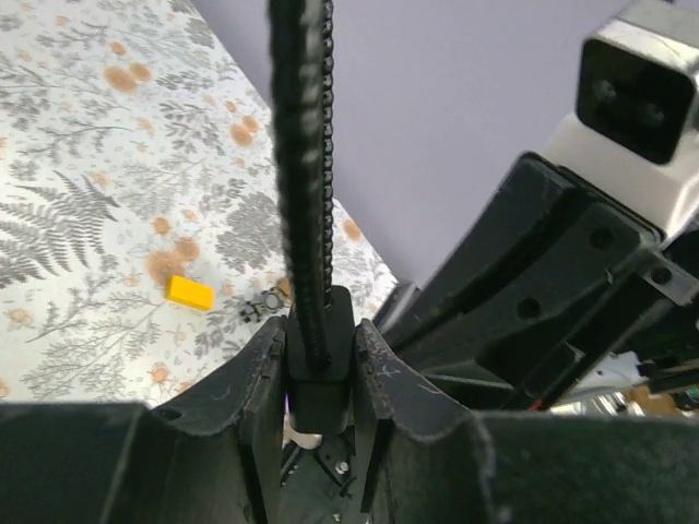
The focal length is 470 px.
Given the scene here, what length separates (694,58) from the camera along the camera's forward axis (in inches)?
5.62

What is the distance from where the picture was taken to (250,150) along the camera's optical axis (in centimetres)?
70.6

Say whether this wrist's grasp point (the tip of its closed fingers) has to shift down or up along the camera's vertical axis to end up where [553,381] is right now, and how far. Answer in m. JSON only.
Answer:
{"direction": "down", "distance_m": 0.026}

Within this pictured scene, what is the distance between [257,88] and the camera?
2.644 ft

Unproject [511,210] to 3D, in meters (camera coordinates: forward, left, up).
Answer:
(0.178, -0.060, 0.019)

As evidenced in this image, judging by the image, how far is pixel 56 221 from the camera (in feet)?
1.456

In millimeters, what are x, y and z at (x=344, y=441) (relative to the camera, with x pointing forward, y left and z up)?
(570, 6, -219)

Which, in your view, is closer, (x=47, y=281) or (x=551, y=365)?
(x=551, y=365)

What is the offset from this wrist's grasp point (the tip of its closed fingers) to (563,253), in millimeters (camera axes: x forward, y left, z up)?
(17, -83, 23)

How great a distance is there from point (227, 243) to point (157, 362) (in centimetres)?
18.6

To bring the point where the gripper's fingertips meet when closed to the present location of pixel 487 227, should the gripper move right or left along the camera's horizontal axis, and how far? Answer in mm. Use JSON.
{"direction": "right", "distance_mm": 62}

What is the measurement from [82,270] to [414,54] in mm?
539

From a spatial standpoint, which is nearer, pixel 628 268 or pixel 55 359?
pixel 628 268

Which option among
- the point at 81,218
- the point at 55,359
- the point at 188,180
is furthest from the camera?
the point at 188,180

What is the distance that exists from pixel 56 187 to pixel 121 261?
0.321ft

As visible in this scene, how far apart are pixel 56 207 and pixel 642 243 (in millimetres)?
488

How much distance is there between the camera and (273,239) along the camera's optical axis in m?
0.658

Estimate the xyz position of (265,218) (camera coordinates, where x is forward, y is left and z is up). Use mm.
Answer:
(664, 119, 61)

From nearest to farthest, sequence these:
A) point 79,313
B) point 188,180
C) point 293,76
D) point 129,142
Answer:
point 293,76, point 79,313, point 129,142, point 188,180

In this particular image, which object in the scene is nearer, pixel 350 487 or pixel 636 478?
pixel 636 478

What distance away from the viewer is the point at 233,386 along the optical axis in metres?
0.087

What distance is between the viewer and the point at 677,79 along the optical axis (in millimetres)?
145

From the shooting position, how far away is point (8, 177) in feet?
1.402

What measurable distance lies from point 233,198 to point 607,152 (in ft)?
1.722

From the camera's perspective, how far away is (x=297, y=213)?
7.7cm

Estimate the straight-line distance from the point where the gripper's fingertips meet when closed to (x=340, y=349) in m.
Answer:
0.027
